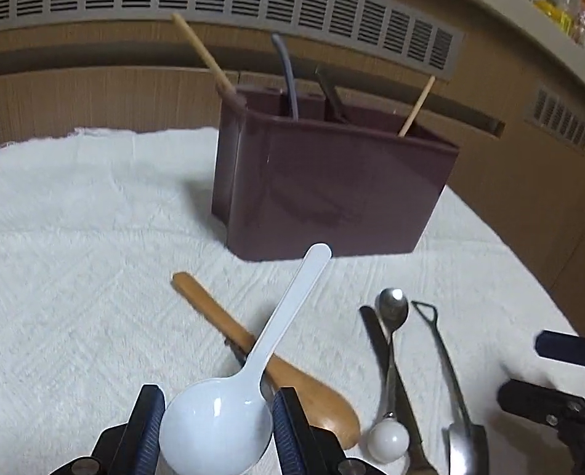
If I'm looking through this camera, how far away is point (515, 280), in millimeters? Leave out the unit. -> 365
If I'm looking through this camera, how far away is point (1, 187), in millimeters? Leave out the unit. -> 269
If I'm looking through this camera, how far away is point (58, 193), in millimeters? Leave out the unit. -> 280
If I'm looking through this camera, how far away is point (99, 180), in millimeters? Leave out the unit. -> 311
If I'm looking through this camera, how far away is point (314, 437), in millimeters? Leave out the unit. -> 89
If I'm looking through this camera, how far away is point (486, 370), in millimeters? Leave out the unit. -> 242
